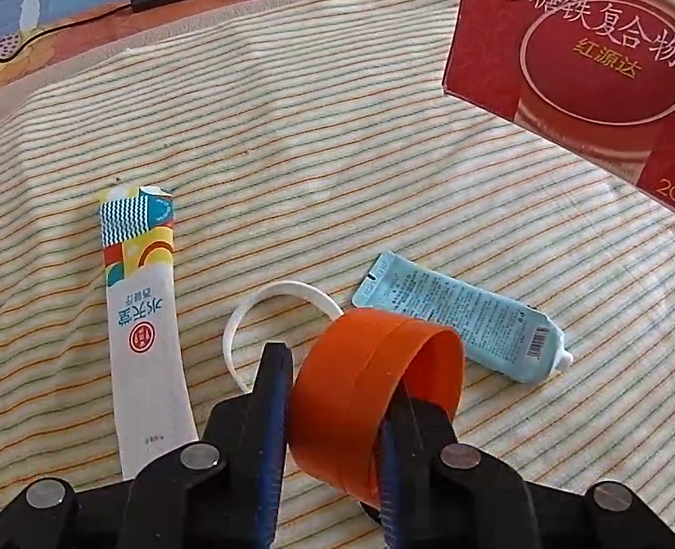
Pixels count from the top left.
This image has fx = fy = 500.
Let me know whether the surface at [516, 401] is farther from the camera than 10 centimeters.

Yep

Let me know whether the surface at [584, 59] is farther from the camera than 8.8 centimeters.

Yep

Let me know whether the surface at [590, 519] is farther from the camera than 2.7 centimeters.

Yep

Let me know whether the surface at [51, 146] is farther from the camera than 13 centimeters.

Yep

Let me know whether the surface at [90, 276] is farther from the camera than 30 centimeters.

Nope

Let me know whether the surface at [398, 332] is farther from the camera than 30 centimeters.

Nope

